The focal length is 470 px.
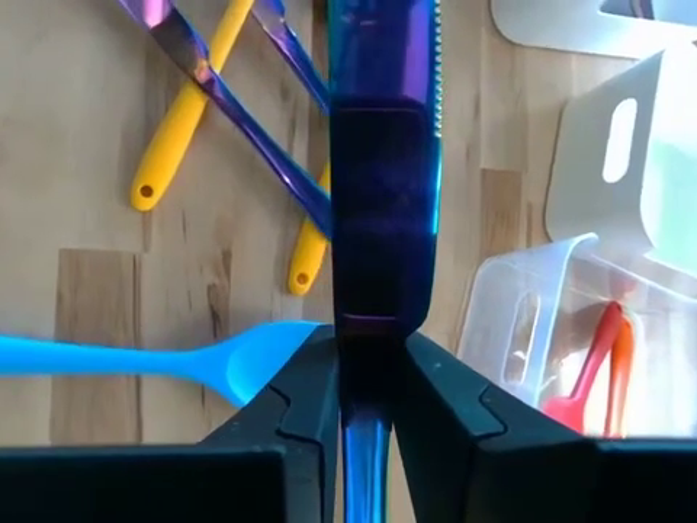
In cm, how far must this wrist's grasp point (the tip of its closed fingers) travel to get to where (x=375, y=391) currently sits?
1.5

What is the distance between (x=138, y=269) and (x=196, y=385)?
0.071m

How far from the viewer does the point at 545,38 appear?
35.2 centimetres

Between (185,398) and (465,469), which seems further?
(185,398)

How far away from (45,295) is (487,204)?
28.4 centimetres

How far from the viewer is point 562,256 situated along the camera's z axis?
268mm

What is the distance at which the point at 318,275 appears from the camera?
0.945ft

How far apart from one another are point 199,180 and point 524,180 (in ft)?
0.785

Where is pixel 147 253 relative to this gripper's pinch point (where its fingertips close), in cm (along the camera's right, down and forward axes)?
(-11.3, -2.3, 13.8)

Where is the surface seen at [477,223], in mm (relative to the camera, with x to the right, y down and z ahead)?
(91, -27, 342)

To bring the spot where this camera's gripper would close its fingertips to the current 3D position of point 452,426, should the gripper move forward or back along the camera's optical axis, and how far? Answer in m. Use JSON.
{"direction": "back", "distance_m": 0.043}

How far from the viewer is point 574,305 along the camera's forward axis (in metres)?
0.378

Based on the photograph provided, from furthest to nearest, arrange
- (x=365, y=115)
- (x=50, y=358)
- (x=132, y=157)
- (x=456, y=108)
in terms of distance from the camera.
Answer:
(x=456, y=108), (x=132, y=157), (x=50, y=358), (x=365, y=115)

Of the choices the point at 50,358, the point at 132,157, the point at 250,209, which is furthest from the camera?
the point at 250,209

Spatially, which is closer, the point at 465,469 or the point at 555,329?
the point at 465,469

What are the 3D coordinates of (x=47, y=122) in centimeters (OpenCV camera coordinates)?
(-15.3, -7.0, 22.9)

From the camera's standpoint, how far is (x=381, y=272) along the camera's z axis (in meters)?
0.089

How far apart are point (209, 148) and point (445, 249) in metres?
0.168

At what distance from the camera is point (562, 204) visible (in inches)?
13.89

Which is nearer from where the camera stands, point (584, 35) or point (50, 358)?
point (50, 358)

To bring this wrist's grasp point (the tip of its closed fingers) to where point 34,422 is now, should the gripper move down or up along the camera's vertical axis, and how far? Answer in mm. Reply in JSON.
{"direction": "down", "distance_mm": 60}

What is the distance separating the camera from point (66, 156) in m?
0.232

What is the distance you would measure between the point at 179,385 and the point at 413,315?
0.651 feet

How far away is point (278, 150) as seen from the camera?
26.3 cm

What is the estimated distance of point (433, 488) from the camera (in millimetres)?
74

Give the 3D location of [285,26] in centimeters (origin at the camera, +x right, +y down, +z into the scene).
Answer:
(-3.6, -13.4, 26.7)

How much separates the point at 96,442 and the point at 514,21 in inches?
14.89
